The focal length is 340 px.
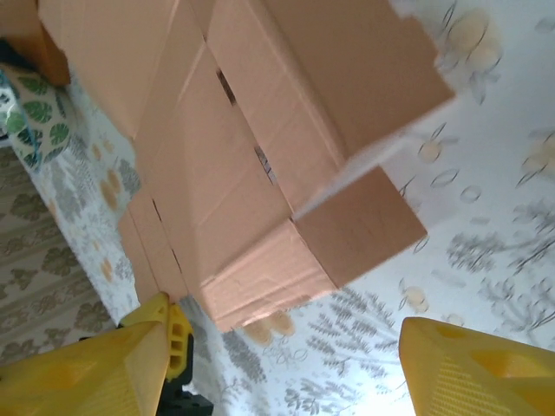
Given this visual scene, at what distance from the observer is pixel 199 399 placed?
0.276 meters

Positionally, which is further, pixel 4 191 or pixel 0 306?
pixel 4 191

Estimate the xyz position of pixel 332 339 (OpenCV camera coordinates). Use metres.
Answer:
(0.035, 0.087, 0.223)

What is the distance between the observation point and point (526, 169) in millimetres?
116

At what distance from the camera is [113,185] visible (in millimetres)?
390

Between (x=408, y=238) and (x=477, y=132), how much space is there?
1.87 inches

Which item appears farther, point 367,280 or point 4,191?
point 4,191

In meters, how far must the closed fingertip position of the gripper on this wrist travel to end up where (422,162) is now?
0.091

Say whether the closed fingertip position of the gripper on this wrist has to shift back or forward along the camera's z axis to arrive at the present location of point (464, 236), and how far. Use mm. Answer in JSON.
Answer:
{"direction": "forward", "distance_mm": 46}

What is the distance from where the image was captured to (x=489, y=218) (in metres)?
0.130

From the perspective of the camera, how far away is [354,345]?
8.30 inches

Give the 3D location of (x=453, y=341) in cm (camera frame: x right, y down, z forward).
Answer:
(3.8, 3.0, 7.4)

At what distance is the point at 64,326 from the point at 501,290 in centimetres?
79.7

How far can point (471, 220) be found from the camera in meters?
0.135

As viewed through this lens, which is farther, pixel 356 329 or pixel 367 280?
pixel 356 329

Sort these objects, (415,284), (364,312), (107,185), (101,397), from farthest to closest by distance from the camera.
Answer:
(107,185) → (364,312) → (415,284) → (101,397)

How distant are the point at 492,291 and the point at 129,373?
0.138 metres

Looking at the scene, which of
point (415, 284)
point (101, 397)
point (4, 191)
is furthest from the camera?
point (4, 191)

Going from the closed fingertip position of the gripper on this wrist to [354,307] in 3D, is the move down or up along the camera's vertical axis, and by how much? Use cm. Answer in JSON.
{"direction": "down", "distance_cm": 2.3}

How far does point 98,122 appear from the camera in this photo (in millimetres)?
350

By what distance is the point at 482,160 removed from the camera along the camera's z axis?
0.124 m

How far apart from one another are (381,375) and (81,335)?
0.704 metres

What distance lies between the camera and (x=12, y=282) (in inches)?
26.57

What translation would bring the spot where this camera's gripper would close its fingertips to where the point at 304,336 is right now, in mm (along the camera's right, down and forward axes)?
(17, 57, 150)

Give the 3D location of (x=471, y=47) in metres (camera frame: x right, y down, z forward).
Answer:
(0.065, -0.054, 0.113)

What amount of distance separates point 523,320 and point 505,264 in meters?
0.025

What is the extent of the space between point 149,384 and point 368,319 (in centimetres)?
14.1
